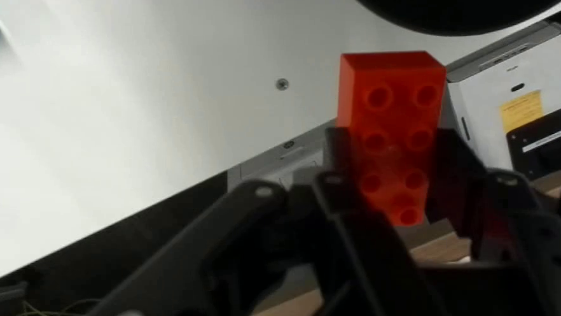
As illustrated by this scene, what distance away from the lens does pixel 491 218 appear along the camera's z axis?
110 millimetres

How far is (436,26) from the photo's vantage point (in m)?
0.21

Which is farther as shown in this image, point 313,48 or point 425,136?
point 313,48

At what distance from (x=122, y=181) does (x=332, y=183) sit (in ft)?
0.73

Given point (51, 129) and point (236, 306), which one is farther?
point (51, 129)

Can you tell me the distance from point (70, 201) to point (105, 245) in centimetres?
92.7

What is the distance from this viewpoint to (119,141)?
29.9 cm

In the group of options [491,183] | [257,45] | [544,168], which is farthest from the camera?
[544,168]

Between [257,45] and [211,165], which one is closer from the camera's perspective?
[257,45]

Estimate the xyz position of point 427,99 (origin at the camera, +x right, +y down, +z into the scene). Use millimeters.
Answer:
(48, -19, 148)

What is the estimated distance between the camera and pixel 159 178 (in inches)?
12.41

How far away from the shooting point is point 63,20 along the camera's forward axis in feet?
0.85

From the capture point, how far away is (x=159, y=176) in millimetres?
314

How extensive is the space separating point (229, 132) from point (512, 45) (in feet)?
2.08

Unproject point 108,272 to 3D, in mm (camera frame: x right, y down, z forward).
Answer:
(-435, 289, 1228)

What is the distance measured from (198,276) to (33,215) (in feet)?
0.91

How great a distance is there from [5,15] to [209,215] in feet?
0.71

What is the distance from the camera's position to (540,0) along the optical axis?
0.709ft

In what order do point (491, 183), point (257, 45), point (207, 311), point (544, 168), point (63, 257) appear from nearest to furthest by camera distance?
point (207, 311), point (491, 183), point (257, 45), point (544, 168), point (63, 257)

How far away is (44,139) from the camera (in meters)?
0.29

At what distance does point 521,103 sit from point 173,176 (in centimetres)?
66.6

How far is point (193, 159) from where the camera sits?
0.31 meters

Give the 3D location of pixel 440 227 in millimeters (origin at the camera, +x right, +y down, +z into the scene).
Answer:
(155, 68, 449)
